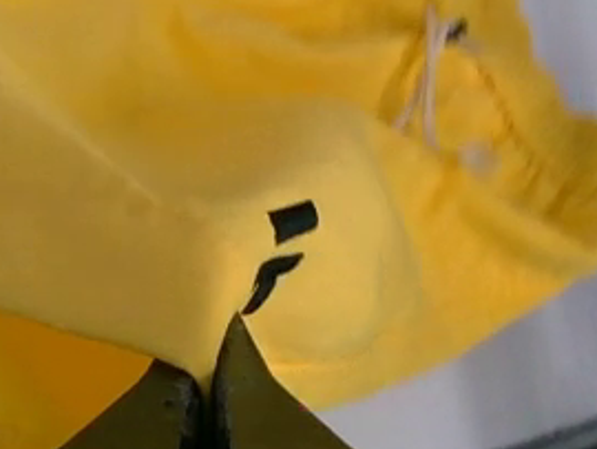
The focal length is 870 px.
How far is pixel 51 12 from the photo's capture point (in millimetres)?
359

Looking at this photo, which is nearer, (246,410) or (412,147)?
(246,410)

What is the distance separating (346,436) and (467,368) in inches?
4.21

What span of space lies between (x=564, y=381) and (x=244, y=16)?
13.13 inches

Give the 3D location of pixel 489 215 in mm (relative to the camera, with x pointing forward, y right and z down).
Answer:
(485, 102, -5)

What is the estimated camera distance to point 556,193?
0.528m

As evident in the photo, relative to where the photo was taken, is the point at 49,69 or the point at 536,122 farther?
the point at 536,122

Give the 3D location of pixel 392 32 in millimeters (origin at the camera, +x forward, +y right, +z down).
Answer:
(496, 51, -108)

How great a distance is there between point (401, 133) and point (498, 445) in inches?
8.05

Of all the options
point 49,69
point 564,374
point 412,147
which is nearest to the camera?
point 49,69

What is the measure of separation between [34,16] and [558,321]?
40.4 centimetres

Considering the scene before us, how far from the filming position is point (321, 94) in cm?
45.1

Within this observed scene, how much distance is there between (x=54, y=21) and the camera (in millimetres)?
358

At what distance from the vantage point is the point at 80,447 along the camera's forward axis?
8.9 centimetres

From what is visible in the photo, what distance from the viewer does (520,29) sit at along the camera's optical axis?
0.585 meters

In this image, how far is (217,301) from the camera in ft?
0.457

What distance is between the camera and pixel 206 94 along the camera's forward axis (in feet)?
1.329
